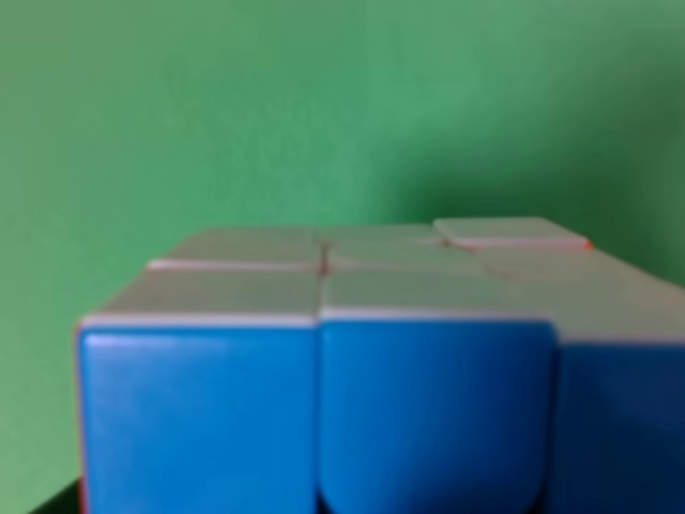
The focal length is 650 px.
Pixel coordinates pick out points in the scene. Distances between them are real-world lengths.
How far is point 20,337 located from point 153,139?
7.8 centimetres

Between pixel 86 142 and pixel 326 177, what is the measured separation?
7.8 centimetres

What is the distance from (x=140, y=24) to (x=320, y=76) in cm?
5.9

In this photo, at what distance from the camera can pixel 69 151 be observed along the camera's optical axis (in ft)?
0.691

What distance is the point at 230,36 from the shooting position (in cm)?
21.2

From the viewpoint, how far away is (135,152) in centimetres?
21.3

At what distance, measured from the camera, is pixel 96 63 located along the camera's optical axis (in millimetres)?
209

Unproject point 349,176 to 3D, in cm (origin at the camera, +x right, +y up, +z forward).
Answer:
(0.3, 2.6, 21.9)

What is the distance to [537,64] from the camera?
0.222 m

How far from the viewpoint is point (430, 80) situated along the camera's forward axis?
0.719ft

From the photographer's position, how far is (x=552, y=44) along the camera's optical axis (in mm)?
222

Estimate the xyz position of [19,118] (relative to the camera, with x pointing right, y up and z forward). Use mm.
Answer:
(-102, 43, 208)

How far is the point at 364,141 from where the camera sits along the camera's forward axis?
0.219 meters

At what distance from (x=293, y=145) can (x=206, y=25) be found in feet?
0.154

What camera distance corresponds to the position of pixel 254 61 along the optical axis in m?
0.214

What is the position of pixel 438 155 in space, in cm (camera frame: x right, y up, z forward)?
(3.3, 3.3, 22.2)

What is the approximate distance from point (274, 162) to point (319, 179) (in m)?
0.016

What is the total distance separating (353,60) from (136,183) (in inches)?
3.23
